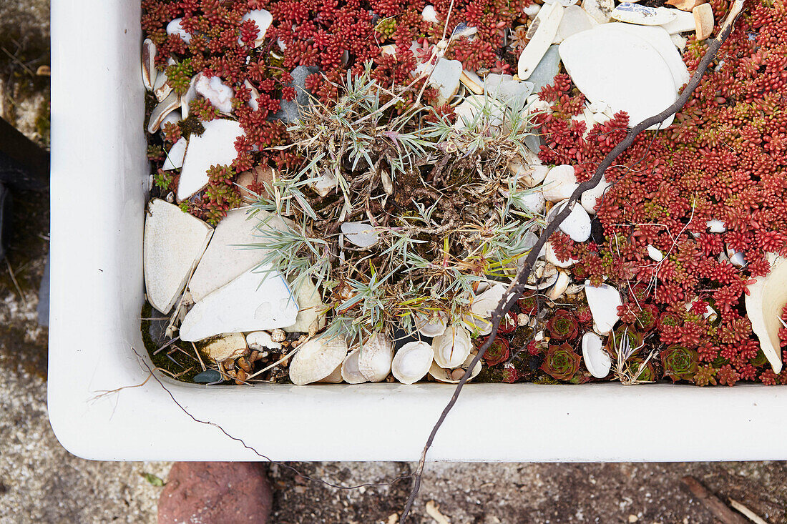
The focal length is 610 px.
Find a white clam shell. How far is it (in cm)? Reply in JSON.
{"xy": [317, 360], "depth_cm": 34.5}
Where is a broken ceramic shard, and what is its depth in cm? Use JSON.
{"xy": [242, 307], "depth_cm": 34.3}
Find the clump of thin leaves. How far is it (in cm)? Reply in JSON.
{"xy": [402, 203], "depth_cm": 33.2}
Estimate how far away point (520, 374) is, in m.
0.352
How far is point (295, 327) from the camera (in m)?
0.350
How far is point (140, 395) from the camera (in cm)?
31.4
